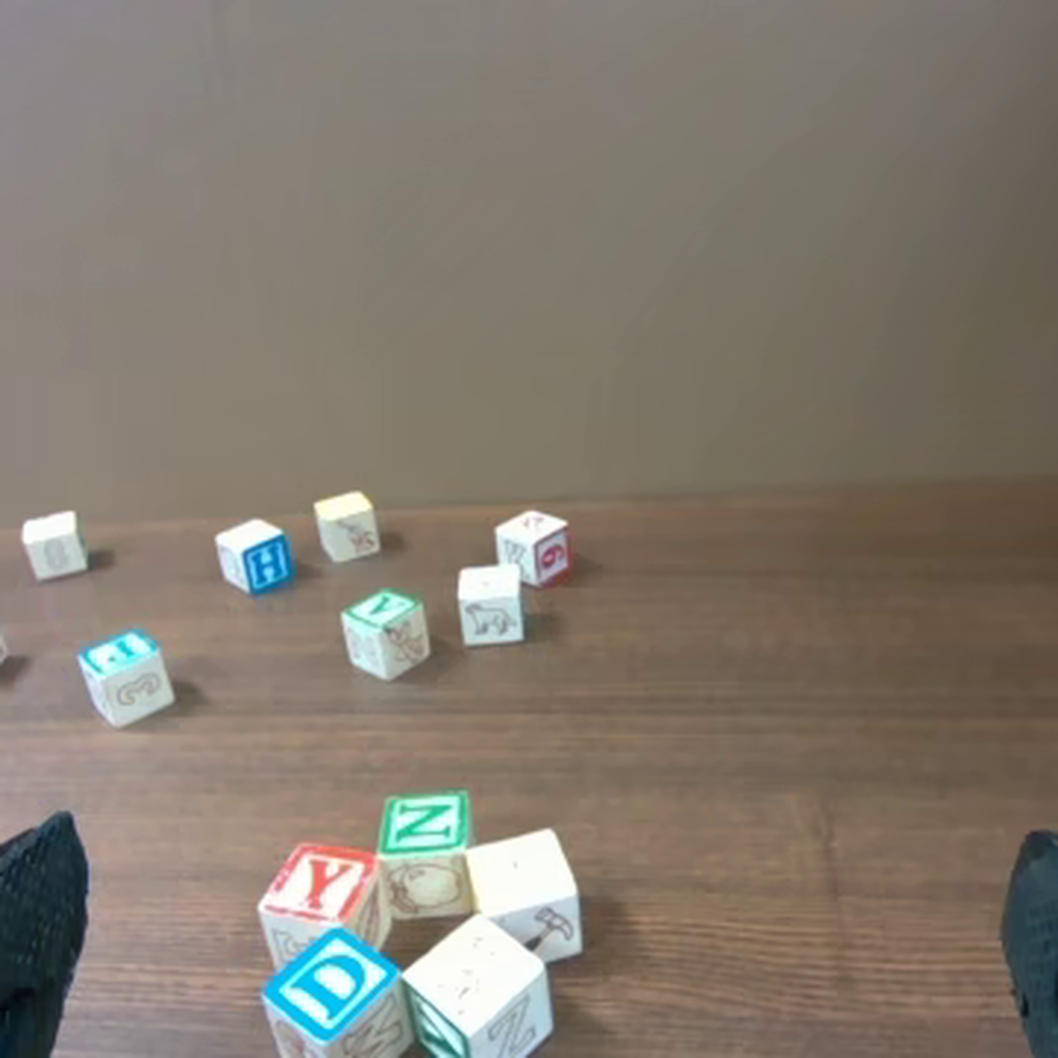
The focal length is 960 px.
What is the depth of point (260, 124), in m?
0.541
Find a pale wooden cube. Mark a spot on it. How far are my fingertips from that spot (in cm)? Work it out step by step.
Where the fingertips would meet: at (544, 877), depth ≈ 9.5 cm
Pale wooden cube: at (480, 980), depth ≈ 27.1 cm
Ahead = object depth - fingertip depth = 27.1 - 9.5 = 17.6 cm
Right of the fingertips ≈ -1.9 cm
Down from the fingertips ≈ 9.4 cm
Distance = √(ahead² + right² + down²) = √(17.6² + (-1.9)² + 9.4²) = 20.0 cm
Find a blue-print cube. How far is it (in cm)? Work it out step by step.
Pixel: (336, 994)
Edge pixels: (265, 993), (404, 993)
Size in the image = 404 - 265 = 139 px
Physical size ≈ 4.0 cm
Distance from the camera = focal length × physical size / size in the image = 960 × 4.0 / 139 = 27.6 cm
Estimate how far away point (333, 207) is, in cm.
55.9
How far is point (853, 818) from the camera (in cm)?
35.7
